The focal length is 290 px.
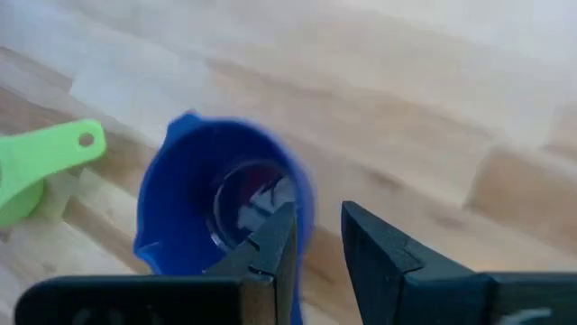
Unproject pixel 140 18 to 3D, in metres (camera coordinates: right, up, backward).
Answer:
(-0.122, 0.114, -0.228)

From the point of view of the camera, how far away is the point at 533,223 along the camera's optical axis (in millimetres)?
146

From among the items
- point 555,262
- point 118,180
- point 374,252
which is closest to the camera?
point 374,252

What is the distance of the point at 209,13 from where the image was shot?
0.695 feet

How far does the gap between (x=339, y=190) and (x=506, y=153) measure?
3.54 inches

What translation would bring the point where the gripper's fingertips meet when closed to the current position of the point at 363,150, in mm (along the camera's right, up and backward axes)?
(30, 26, -63)

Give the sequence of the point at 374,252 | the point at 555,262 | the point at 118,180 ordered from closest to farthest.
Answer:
the point at 374,252
the point at 555,262
the point at 118,180

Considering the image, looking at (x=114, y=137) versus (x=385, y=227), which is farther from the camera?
(x=114, y=137)

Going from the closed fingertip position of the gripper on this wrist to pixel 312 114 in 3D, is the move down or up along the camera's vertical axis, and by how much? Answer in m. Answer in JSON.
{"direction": "up", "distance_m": 0.049}

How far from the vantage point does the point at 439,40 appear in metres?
0.168

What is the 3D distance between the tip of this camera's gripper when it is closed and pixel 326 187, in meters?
0.066

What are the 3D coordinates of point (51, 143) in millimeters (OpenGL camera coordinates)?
(-167, 13, -198)

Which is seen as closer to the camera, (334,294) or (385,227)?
(385,227)

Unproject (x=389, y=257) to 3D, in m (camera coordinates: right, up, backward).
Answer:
(0.021, -0.021, -0.065)

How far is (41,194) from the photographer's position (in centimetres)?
22.8

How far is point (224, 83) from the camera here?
20.2 centimetres

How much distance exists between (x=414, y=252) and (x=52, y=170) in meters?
0.230

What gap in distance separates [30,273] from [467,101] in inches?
13.12

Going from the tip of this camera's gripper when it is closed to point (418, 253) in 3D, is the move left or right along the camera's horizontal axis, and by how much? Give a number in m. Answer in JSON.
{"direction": "right", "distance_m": 0.018}

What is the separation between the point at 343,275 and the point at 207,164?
0.335ft

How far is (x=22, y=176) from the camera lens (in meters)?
0.196

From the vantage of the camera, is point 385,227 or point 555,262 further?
point 555,262

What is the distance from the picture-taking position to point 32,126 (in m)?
0.246

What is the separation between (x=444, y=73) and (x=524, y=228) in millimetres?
92

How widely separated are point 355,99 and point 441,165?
2.41 inches

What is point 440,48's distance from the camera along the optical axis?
0.167 m

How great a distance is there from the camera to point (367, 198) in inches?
6.62
